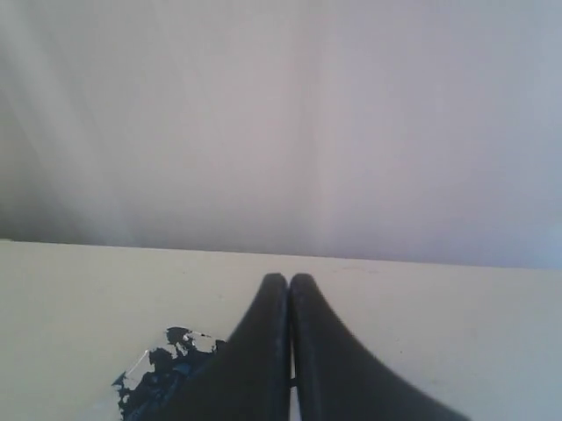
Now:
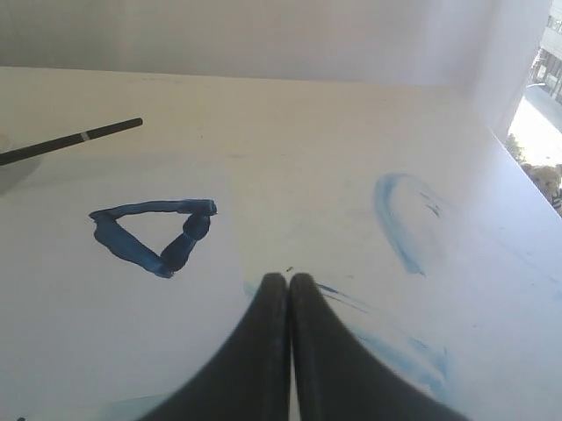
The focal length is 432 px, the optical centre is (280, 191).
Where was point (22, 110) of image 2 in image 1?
hidden
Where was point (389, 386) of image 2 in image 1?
on the gripper
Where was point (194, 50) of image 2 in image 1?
[383, 233]
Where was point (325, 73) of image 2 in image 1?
[510, 249]
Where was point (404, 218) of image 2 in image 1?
out of view
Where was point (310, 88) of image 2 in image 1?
[497, 276]
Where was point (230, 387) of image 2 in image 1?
on the gripper
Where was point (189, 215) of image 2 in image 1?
out of view
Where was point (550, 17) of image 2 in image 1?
out of view
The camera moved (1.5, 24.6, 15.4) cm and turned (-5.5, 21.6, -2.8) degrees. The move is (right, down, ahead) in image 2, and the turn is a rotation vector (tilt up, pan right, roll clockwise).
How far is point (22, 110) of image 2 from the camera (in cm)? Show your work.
Match in image 1: hidden, so can't triangulate
Depth by eye: about 57.8 cm
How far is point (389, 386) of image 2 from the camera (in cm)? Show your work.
Match in image 1: it moves with the camera, so can't triangulate
Depth by eye: about 6.6 cm
